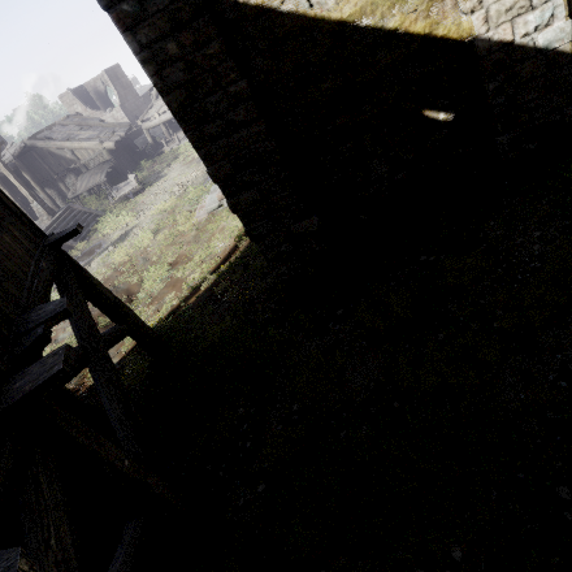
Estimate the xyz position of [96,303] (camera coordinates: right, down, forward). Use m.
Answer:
(-3.88, 0.31, 8.73)

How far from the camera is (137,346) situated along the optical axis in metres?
12.1

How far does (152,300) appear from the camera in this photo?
14.5m

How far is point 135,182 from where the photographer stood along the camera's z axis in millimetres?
25241

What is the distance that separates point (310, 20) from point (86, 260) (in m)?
17.5

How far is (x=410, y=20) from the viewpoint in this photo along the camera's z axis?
19.4ft

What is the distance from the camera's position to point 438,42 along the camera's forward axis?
6.09 meters

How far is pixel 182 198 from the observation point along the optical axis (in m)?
20.7

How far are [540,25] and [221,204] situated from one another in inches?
510

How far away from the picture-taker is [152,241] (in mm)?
18054

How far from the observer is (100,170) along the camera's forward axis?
3015cm

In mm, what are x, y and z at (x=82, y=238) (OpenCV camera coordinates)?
(-11176, -2742, 23007)

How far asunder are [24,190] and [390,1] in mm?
23948

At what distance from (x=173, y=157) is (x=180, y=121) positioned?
24195 mm

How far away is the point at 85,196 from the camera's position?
107ft

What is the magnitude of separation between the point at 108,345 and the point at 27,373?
3634 millimetres

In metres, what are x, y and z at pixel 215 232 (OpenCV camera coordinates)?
(-2.70, -2.14, 15.81)
